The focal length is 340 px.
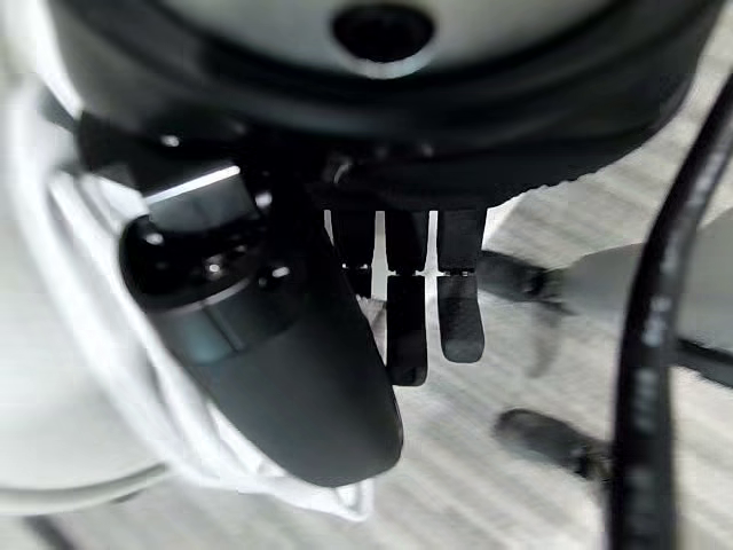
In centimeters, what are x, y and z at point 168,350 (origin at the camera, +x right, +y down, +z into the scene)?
(-3.8, 1.2, 6.6)

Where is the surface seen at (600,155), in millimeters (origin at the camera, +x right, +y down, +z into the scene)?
(47, -26, 69)

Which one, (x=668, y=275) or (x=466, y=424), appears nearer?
(x=668, y=275)

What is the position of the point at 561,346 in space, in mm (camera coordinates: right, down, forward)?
(334, 102, 589)

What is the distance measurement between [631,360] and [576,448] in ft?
2.066

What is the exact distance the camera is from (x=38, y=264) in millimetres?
133

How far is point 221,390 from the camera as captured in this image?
0.072m

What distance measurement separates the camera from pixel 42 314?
0.139 m

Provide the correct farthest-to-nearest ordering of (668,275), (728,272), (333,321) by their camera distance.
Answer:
(728,272)
(333,321)
(668,275)

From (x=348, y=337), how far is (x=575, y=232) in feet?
2.184

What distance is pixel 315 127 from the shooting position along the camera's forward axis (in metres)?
0.057

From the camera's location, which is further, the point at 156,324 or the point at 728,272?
the point at 728,272

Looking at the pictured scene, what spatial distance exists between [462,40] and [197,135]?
0.044 metres

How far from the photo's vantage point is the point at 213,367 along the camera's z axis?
67mm

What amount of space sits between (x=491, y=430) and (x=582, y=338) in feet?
0.720

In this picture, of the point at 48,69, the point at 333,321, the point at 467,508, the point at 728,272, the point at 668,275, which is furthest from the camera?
the point at 467,508

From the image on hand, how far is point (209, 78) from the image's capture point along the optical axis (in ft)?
0.166

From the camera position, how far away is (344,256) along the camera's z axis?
5.60 inches

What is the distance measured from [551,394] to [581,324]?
129 mm

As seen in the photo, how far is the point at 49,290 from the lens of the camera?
0.450 ft

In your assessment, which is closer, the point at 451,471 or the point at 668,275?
the point at 668,275

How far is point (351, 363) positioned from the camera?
8.0cm

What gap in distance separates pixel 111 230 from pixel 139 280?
0.096 metres
